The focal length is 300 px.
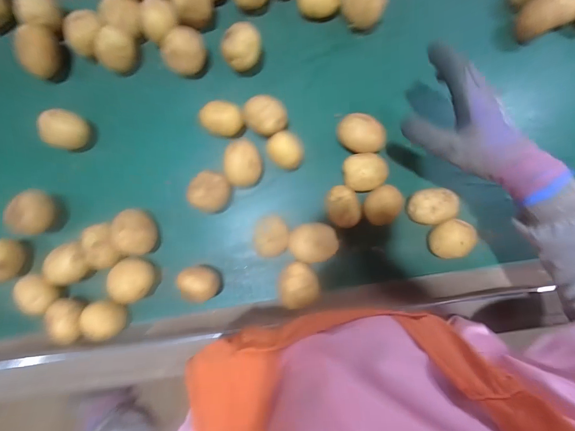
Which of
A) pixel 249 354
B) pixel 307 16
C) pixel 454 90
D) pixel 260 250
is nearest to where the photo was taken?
pixel 249 354

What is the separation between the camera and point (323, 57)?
441mm

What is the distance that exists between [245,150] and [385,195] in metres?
0.188

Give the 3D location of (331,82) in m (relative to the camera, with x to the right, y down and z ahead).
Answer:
(0.066, -0.198, 0.442)

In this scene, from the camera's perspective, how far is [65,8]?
449 millimetres

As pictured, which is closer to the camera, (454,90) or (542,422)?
(542,422)

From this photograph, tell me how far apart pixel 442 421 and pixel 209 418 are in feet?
0.483

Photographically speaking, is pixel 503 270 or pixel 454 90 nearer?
pixel 454 90

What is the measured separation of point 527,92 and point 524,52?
2.28 inches

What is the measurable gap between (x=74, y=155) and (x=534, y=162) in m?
0.581

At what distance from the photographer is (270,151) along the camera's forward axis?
1.293ft

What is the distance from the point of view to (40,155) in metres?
0.440

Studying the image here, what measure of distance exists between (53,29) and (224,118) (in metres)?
0.276

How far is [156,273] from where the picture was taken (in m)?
0.400

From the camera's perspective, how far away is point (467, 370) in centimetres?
20.2

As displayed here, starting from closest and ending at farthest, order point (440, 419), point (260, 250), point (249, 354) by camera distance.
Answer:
point (440, 419) < point (249, 354) < point (260, 250)

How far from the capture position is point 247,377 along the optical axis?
226 millimetres

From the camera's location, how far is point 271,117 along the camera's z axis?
0.377m

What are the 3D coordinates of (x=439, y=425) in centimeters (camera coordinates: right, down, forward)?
(8.7, 12.0, 17.1)

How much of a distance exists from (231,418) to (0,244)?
1.282ft

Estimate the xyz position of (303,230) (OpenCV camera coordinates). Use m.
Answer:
(0.020, 0.019, 0.380)

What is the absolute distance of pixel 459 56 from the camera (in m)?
0.435
